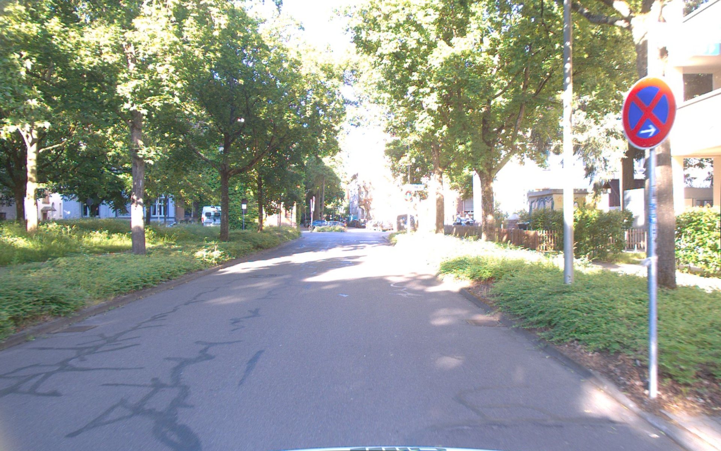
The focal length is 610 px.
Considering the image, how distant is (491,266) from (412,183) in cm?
2230

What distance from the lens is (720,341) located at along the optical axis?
17.7 feet

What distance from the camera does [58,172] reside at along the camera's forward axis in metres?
34.8

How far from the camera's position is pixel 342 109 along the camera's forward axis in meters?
26.2

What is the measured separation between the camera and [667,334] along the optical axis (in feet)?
20.5

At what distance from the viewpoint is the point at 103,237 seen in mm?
27938

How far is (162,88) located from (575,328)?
15031mm

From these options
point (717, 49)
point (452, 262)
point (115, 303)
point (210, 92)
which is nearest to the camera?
point (717, 49)

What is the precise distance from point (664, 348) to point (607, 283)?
3.33 m

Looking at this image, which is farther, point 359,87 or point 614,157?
point 614,157

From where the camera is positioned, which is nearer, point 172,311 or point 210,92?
point 172,311

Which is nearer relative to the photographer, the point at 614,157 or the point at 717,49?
the point at 717,49

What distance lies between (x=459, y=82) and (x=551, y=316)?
10715 millimetres

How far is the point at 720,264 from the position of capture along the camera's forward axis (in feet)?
43.2

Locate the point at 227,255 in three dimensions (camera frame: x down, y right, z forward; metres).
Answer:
(1.21, -5.21, 22.74)

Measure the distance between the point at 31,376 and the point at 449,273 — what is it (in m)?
11.6

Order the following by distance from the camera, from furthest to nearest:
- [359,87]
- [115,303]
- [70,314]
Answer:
[359,87], [115,303], [70,314]

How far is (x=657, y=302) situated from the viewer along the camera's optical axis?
719 cm

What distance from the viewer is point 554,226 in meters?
26.6

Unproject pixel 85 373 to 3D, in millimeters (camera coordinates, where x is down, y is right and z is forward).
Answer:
(1537, -2995, 6471)

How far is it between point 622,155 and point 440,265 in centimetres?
1511

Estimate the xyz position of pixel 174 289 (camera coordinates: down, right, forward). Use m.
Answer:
(1.56, -4.67, 14.76)

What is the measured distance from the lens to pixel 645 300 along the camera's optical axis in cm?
744
